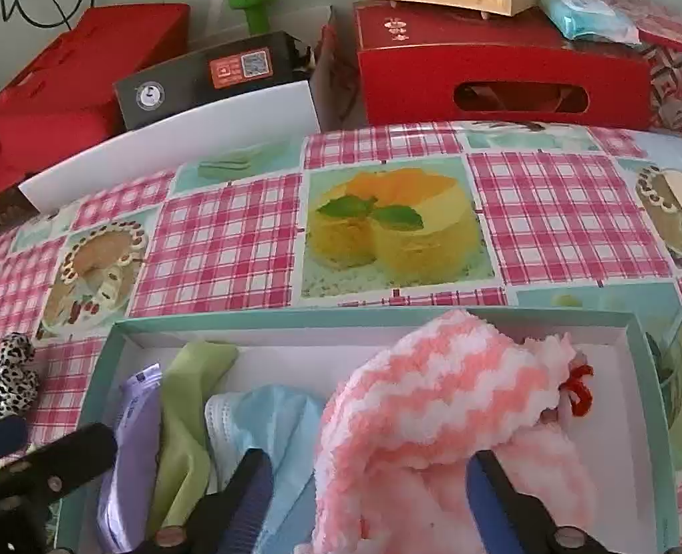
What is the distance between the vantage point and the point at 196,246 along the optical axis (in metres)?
0.288

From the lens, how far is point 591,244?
22.5cm

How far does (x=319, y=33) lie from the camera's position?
1.840ft

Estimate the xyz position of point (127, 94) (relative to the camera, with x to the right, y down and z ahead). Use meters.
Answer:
(-0.214, -0.194, 0.349)

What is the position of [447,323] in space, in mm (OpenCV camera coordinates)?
(42, 18, 159)

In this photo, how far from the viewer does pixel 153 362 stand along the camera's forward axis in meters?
0.228

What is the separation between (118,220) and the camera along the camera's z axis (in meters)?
0.329

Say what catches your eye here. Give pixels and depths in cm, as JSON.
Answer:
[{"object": "light blue mask", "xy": [278, 426], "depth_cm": 17.0}, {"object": "teal-rimmed white box", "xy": [359, 319], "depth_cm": 19.9}, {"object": "pink-and-white fluffy towel", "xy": [405, 433], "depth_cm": 13.0}]

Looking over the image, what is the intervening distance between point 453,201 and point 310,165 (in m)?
0.114

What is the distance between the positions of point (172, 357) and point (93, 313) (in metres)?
0.103

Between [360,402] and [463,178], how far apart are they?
19.9 cm

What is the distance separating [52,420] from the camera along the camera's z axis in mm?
225

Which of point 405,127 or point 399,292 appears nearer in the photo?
point 399,292

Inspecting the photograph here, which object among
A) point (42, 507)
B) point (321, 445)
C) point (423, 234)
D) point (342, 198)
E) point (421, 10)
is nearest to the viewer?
point (42, 507)

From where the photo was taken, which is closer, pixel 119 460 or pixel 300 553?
pixel 300 553

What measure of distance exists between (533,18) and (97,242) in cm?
53.4

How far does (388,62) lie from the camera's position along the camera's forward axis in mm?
364

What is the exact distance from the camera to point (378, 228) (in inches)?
10.24
